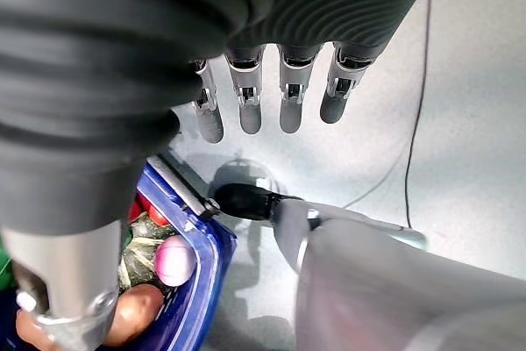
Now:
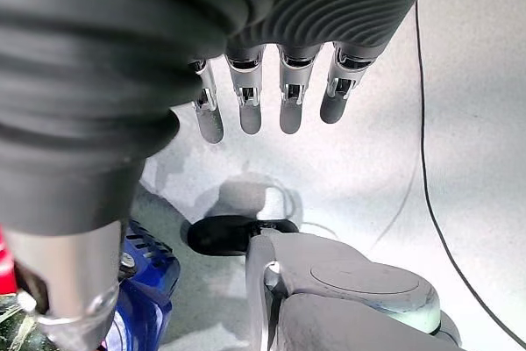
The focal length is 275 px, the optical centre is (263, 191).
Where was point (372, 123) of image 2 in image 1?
[380, 117]
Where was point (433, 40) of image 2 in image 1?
[441, 44]
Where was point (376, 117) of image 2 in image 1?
[384, 111]
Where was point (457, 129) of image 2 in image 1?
[455, 126]
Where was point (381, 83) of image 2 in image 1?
[391, 81]
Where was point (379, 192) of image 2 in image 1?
[381, 179]
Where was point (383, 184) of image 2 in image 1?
[385, 172]
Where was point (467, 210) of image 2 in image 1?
[457, 199]
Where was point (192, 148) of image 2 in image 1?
hidden
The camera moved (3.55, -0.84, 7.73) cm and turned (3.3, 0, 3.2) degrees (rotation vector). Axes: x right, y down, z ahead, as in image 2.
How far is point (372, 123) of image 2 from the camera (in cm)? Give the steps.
Same point in image 1: (380, 117)
Lens distortion: small
Without the rotation = (380, 117) rotated by (-3.3, 0, -3.2) degrees = (375, 127)
Disparity in y = 127 - 123 = 4 px, too small to triangulate
Depth by eye: about 57.1 cm
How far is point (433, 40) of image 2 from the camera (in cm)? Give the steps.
Same point in image 1: (441, 44)
Lens distortion: small
Without the rotation = (441, 44) rotated by (-3.3, 0, -3.2) degrees = (428, 54)
Disparity in y = 54 - 40 = 14 px
Pixels from centre = 54 - 191 = -137 px
Depth = (focal length * move down - pixels from centre * move ahead) / disparity = (275 * (-0.84) - (-137) * 7.73) / 14 = (-231 - (-1059.01)) / 14 = 828.01 / 14 = 59.1 cm
